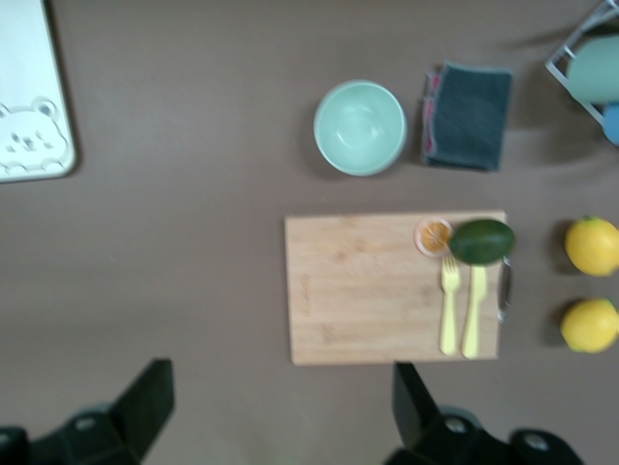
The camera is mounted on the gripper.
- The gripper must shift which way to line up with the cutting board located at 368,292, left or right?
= right
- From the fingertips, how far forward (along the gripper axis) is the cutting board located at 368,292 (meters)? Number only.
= 0.409
